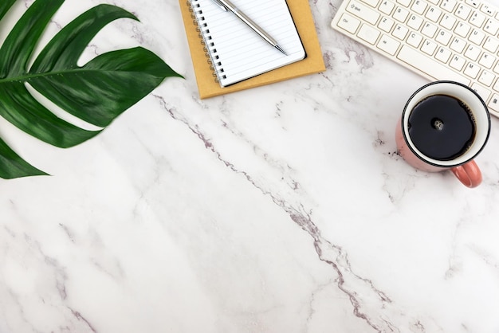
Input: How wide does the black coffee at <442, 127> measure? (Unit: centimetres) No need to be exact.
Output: Approx. 7cm.
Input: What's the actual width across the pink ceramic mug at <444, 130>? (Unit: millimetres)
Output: Approx. 101mm.
